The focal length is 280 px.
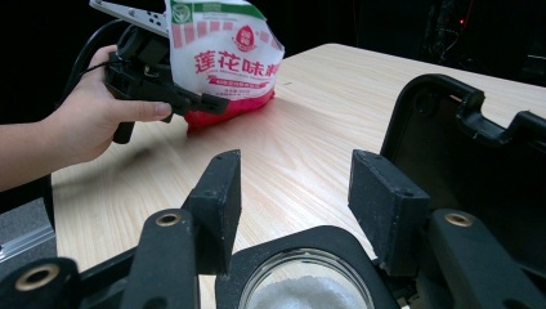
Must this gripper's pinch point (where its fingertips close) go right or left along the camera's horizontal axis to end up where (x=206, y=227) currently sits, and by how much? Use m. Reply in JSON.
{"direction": "left", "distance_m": 0.026}

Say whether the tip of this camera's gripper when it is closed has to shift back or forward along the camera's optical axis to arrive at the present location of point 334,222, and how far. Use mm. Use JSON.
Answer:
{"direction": "forward", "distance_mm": 137}

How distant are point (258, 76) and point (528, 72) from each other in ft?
6.100

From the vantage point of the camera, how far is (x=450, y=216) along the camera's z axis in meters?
0.066

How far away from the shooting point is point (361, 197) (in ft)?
0.305

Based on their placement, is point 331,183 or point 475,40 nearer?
point 331,183

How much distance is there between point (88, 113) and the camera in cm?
27.6

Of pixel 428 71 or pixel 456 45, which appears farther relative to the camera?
pixel 456 45

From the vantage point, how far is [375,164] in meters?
0.088

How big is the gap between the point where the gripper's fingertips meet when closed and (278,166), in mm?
209

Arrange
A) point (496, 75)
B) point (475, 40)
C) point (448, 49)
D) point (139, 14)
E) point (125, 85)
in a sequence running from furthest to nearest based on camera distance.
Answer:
point (448, 49), point (475, 40), point (496, 75), point (125, 85), point (139, 14)

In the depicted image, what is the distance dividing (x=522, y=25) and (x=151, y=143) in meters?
1.677

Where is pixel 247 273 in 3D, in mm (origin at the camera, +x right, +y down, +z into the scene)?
(-12, 57, 133)

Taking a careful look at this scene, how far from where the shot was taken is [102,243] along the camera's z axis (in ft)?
0.861

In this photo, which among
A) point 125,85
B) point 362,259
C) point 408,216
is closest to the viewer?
point 408,216

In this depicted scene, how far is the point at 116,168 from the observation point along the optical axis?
0.359 m

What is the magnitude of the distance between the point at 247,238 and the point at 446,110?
19.4 centimetres

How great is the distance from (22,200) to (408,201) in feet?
5.038

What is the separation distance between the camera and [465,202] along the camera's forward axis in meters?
0.092

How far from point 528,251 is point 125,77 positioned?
1.039ft

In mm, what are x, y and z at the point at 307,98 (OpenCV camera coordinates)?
(55, -89, 446)

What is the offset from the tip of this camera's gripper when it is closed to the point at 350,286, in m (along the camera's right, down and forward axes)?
(0.029, 0.057, 0.021)

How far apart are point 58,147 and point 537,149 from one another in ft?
1.174

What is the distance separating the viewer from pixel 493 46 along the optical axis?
1.427m

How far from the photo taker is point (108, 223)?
0.283 m

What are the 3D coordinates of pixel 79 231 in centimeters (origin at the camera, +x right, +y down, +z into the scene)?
(-19.4, 7.7, 27.9)
